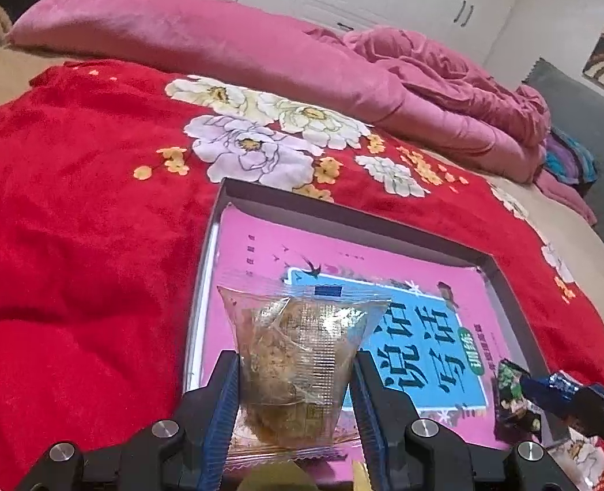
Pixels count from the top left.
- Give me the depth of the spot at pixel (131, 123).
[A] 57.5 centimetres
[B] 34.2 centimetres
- [B] 34.2 centimetres
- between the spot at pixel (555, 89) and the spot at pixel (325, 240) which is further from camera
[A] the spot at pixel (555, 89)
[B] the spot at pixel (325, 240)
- [A] the spot at pixel (555, 89)
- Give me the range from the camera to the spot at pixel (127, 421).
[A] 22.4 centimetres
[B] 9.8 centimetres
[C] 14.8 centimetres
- [C] 14.8 centimetres
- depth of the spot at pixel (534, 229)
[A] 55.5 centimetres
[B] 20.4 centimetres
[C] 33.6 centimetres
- [A] 55.5 centimetres
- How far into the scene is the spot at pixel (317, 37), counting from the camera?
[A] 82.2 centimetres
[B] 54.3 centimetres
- [A] 82.2 centimetres
